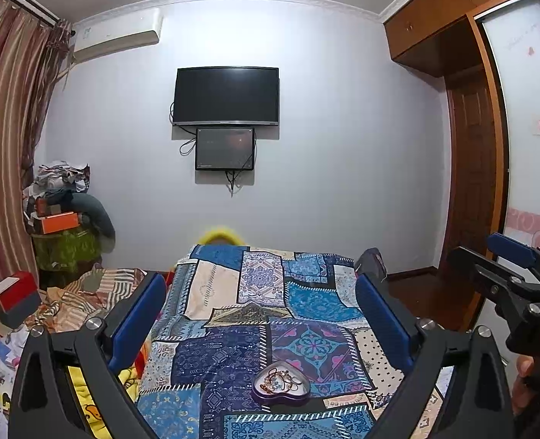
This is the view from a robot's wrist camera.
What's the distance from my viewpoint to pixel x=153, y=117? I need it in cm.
Looks like 146.2 cm.

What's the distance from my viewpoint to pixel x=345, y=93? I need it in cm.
Looks like 159.9 cm.

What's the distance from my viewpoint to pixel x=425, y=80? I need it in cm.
Looks like 166.2 cm.

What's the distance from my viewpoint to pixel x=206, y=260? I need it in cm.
Looks like 90.0 cm.

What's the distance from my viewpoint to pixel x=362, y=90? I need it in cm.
Looks like 161.0 cm.

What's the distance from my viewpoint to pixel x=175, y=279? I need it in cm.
Looks like 78.5 cm.

